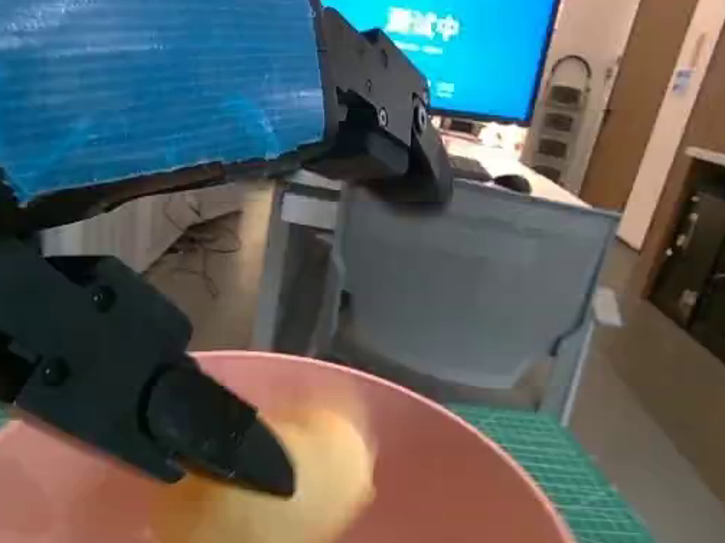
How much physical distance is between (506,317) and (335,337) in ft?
1.053

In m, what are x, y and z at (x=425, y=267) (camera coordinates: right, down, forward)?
(0.104, -0.008, 0.955)

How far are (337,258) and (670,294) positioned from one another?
7.962ft

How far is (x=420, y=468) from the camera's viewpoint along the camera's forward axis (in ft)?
0.844

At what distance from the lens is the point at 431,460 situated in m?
0.256

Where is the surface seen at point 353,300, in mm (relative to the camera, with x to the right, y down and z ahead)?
(-17, 50, 1003)

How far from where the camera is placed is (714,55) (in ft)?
10.254

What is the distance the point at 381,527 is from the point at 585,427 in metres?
1.804

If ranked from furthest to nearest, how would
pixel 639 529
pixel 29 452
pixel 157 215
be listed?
1. pixel 157 215
2. pixel 639 529
3. pixel 29 452

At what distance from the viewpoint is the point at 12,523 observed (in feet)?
0.590

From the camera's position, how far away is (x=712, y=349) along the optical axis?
2534 millimetres

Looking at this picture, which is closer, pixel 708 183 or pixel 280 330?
pixel 280 330

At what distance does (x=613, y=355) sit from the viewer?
97.69 inches

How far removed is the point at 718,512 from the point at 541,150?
3094 millimetres

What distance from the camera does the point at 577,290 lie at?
947 millimetres

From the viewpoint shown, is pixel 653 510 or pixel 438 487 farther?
pixel 653 510

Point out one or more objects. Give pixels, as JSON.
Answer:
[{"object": "bread", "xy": [271, 509]}]

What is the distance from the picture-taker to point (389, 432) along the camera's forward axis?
26.5 centimetres
